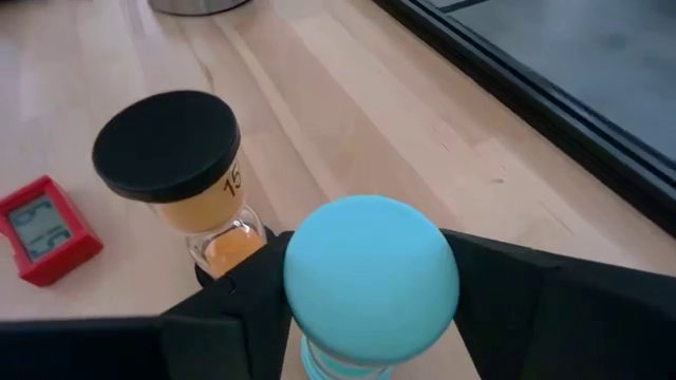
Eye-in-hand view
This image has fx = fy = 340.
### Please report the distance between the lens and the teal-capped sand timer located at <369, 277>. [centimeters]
about 8.2 cm

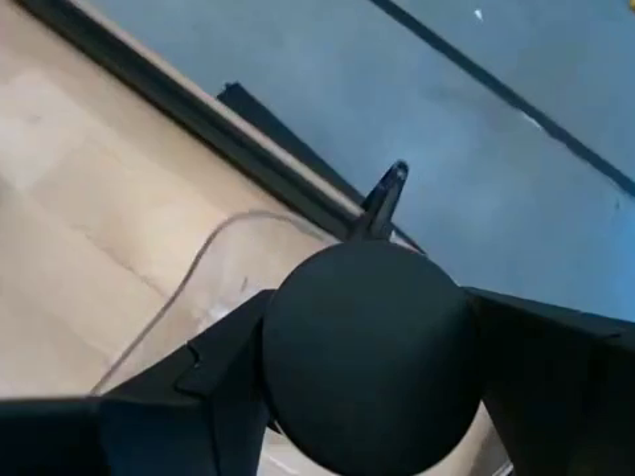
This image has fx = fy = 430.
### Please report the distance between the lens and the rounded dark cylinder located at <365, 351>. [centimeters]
about 8.3 cm

